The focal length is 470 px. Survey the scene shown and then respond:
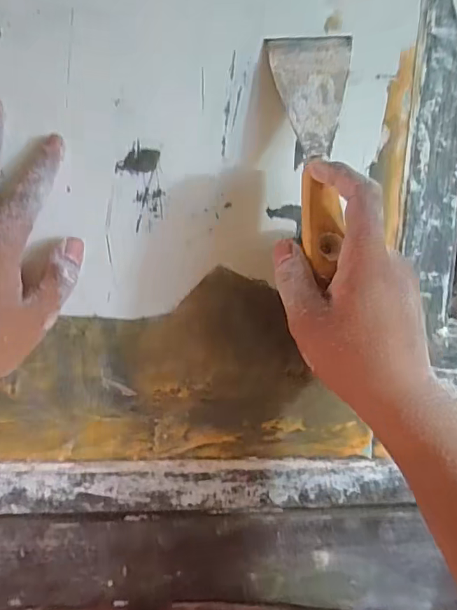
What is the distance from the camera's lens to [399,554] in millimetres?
387

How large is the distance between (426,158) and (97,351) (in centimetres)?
27.4

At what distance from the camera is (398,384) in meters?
0.262

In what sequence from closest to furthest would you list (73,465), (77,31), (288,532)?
(77,31) < (73,465) < (288,532)

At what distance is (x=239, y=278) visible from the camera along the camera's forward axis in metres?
0.330

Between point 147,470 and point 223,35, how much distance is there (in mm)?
303

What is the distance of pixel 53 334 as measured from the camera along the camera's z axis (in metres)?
0.316

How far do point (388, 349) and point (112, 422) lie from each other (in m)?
0.190

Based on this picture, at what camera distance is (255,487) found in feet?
1.159

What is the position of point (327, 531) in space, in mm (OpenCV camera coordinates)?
(79, 180, 376)

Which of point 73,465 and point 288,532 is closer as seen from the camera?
point 73,465

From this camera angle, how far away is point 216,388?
1.107ft

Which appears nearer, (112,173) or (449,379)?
(112,173)

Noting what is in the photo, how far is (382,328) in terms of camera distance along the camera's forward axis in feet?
0.862

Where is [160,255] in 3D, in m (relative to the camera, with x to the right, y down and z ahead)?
(-0.046, -0.034, 0.324)

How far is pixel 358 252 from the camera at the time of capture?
0.869 ft

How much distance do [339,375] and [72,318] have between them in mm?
178

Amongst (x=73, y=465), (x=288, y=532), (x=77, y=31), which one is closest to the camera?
(x=77, y=31)

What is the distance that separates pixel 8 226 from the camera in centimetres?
28.4

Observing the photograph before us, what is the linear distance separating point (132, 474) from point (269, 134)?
25.8cm

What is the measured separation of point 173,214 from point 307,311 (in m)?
0.116

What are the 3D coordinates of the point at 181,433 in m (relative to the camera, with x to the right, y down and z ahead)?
(-0.033, 0.092, 0.338)
